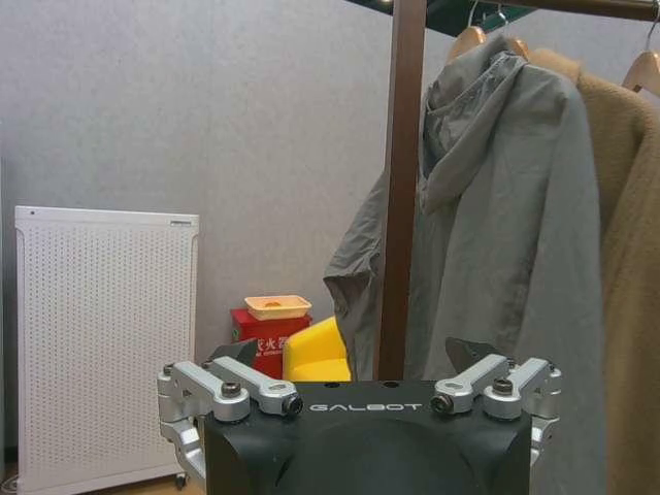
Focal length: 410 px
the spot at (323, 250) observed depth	2.1 m
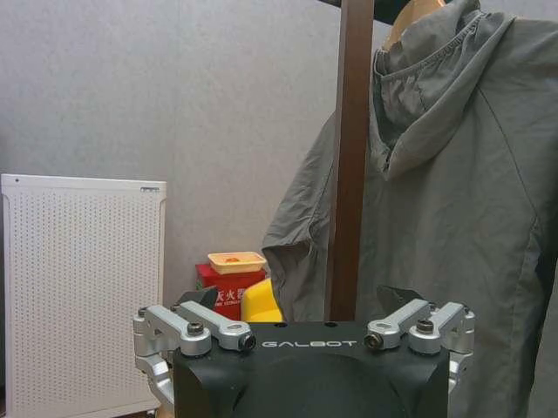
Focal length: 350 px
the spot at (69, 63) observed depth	1.5 m
